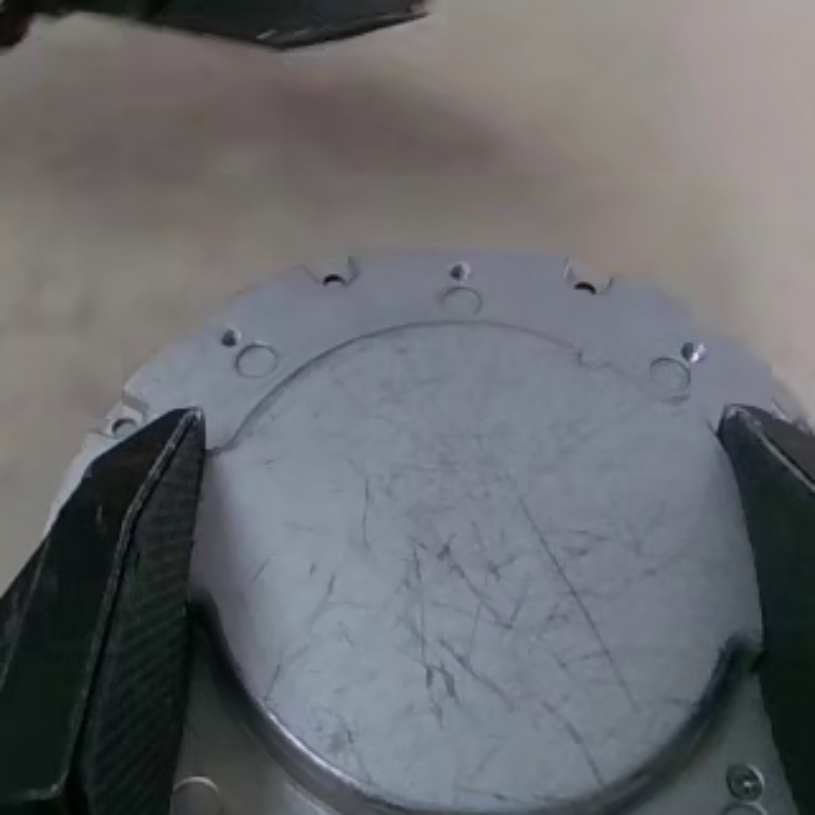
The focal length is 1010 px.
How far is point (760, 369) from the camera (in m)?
0.114
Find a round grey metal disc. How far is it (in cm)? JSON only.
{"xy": [476, 569], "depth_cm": 9.4}
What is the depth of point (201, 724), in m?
0.089
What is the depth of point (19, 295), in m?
0.169
